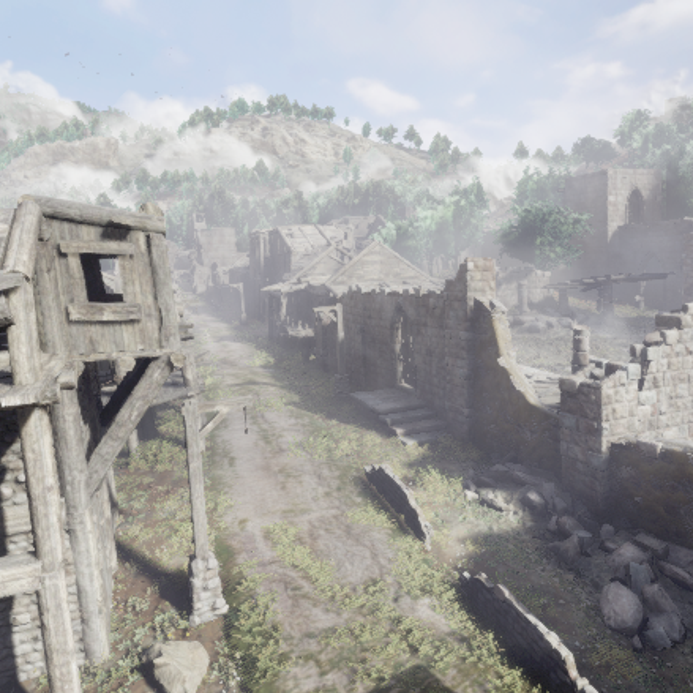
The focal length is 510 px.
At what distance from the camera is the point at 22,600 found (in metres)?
9.45

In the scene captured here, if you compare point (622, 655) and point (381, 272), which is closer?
point (622, 655)

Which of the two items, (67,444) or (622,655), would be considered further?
(622,655)

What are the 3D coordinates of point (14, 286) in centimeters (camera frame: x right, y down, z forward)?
(-487, -88, 688)

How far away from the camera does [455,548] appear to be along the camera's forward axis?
13.9 meters

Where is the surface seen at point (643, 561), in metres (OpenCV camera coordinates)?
(6.64, 4.83, 12.64)

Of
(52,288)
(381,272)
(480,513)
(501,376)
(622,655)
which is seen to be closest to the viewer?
(52,288)

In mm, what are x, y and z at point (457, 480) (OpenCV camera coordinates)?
(3334, 4131, 16544)

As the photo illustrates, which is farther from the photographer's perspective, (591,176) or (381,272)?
(591,176)

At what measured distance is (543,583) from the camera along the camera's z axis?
12.8 m

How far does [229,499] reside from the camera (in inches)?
598

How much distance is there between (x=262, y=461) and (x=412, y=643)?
28.9 ft

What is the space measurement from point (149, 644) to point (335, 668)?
12.9 feet

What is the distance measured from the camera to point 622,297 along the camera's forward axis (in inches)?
1717

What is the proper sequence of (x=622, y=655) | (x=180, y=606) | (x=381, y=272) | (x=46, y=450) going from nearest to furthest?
(x=46, y=450)
(x=622, y=655)
(x=180, y=606)
(x=381, y=272)

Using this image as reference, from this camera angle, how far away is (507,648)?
10.8 m

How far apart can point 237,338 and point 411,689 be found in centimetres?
3895

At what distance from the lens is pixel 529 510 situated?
50.2 ft

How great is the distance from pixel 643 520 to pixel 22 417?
47.3ft

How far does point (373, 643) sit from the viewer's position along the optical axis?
10.6m

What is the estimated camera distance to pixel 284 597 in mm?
11641

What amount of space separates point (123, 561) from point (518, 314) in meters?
29.8

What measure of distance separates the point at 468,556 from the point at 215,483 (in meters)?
8.07
